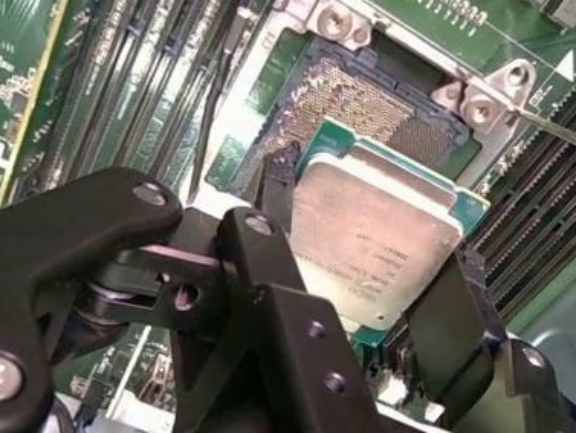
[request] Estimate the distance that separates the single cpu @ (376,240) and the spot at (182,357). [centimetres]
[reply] 5.8 centimetres.
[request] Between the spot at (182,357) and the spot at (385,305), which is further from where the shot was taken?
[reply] The spot at (385,305).
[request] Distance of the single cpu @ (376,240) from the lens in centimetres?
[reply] 14.6 centimetres.
